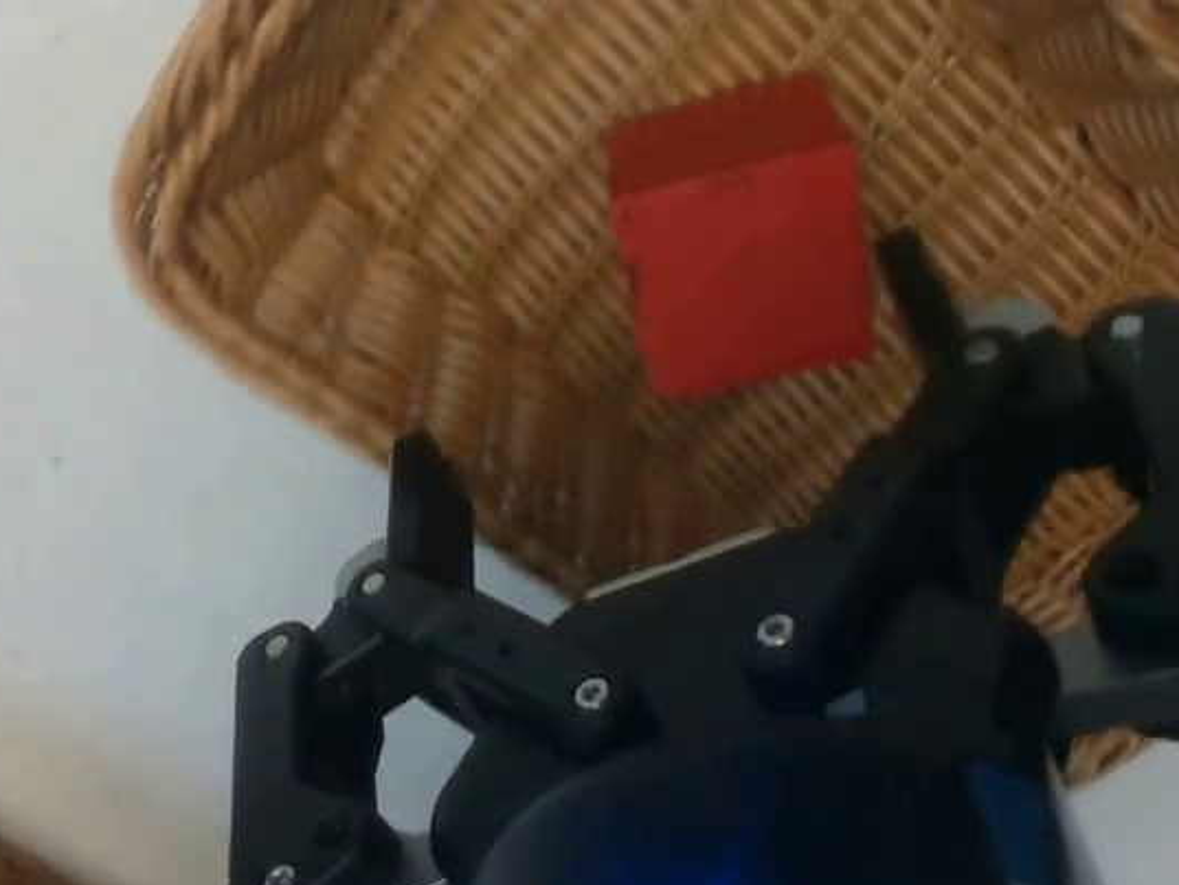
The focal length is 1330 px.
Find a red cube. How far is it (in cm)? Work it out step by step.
Position in the image: (736, 187)
Opposite edges: (628, 261), (862, 212)
Apparent size = √((862 − 628)² + (261 − 212)²) = 239 px
Actual size ≈ 4.7 cm
Depth = focal length × actual size ÷ apparent size = 1330 × 4.7 ÷ 239 = 26.2 cm
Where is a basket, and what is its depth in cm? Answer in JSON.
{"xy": [365, 181], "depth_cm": 32.7}
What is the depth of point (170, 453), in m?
0.395
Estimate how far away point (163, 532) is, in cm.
41.2
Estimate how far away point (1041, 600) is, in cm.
37.8
